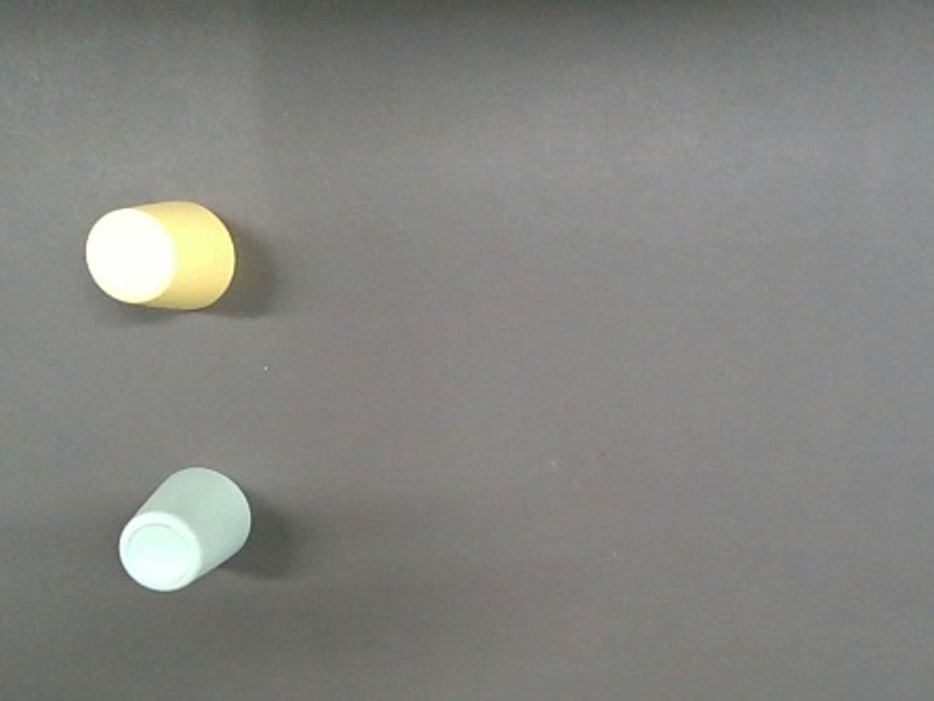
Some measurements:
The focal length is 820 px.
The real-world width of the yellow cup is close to 6.5 cm.
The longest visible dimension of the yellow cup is 10.0 cm.
